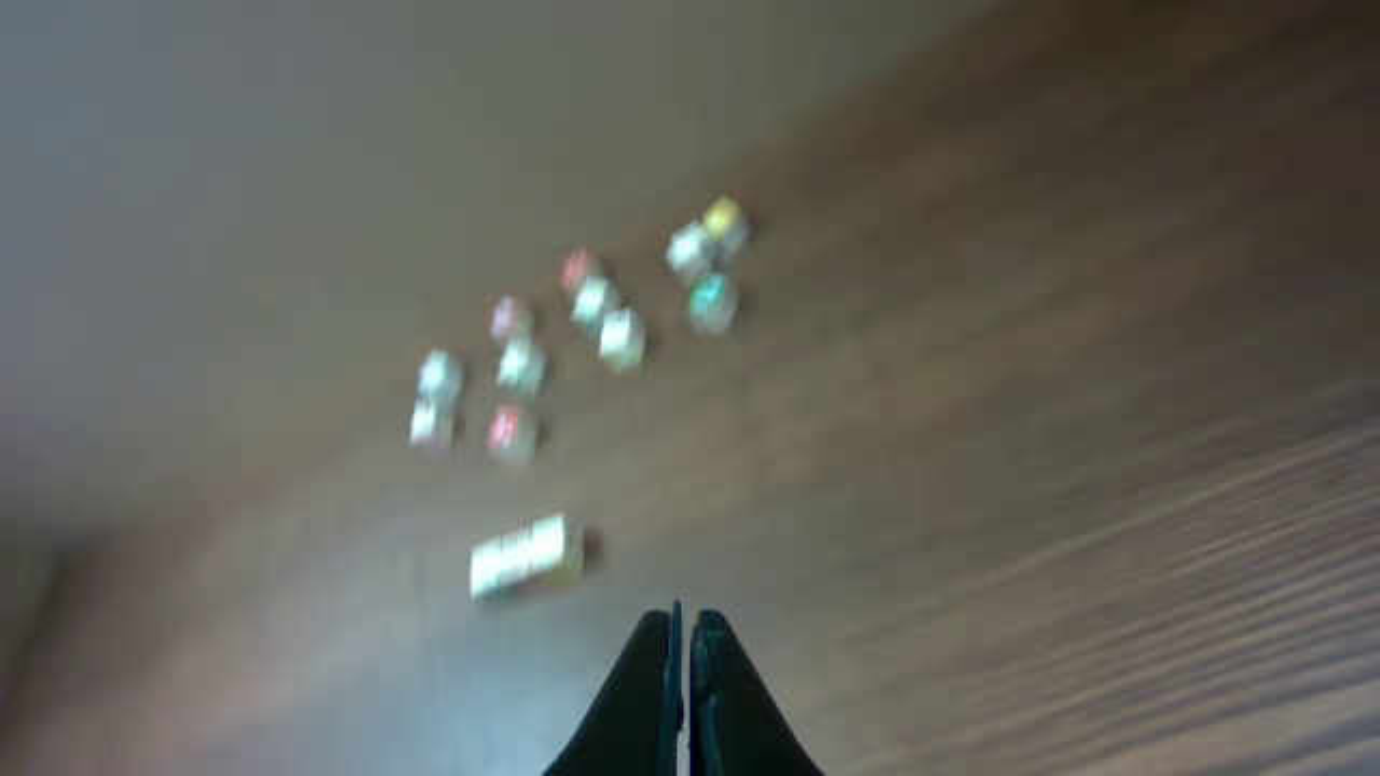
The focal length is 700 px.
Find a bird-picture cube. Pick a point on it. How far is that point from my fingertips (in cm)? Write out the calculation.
Where the fingertips would meet: pixel (681, 643), depth ≈ 9.5 cm
Bird-picture cube: pixel (525, 358), depth ≈ 69.1 cm
Forward = object depth - fingertip depth = 69.1 - 9.5 = 59.6 cm
Right of the fingertips ≈ -15.6 cm
Down from the fingertips ≈ -6.2 cm
Straight-line distance = √(forward² + right² + down²) = √(59.6² + (-15.6)² + (-6.2)²) = 61.9 cm
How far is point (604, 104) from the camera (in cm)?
68.1
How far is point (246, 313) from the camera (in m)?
0.769
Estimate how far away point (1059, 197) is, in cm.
54.1
